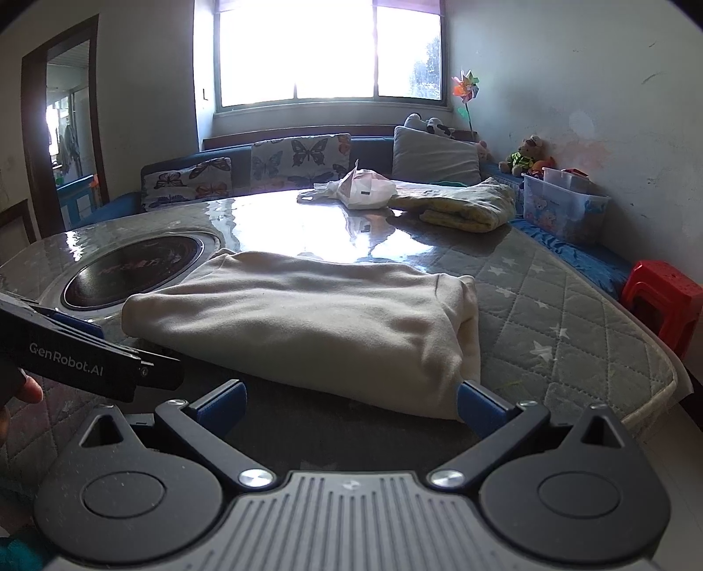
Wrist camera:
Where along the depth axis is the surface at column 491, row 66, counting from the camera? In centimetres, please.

It's roughly 180 centimetres from the lens.

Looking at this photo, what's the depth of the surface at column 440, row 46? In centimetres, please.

Approximately 226 centimetres.

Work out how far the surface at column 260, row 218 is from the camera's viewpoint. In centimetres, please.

Roughly 54 centimetres from the viewpoint.

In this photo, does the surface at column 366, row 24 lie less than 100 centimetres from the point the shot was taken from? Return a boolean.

False

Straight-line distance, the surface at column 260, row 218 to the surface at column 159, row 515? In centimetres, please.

They're about 54 centimetres apart.

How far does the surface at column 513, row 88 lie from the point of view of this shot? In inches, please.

65 inches from the camera.

